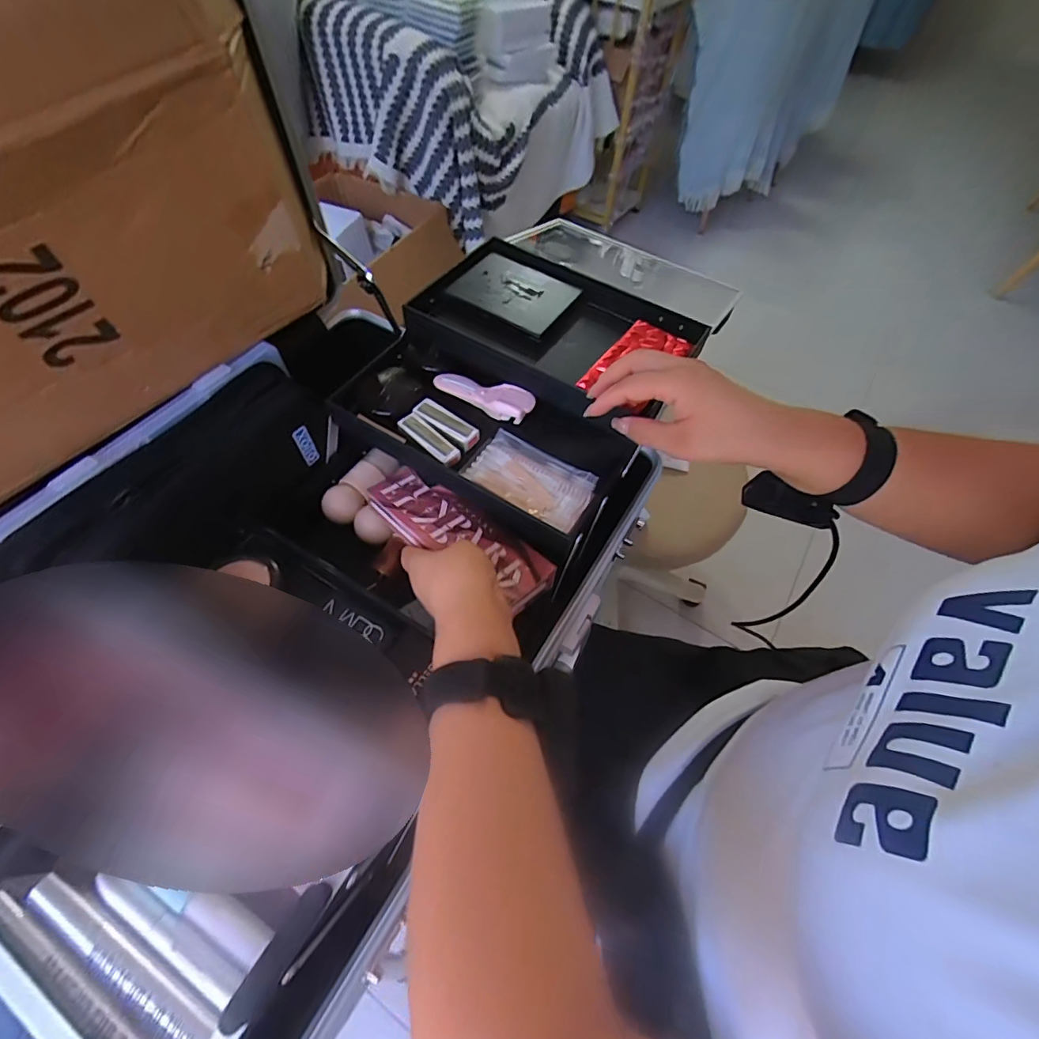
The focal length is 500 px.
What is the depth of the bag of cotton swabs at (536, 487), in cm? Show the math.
Endpoints: (480, 452), (586, 508)
True span ≈ 10.5 cm
Apparent span = √((586 − 480)² + (508 − 452)²) = 120 px
Distance = focal length × true span / apparent span = 500 × 10.5 / 120 = 43.8 cm
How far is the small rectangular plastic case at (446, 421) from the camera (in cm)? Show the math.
Endpoints: (419, 402), (476, 444)
True span ≈ 6.5 cm
Apparent span = √((476 − 419)² + (444 − 402)²) = 71 px
Distance = focal length × true span / apparent span = 500 × 6.5 / 71 = 45.8 cm
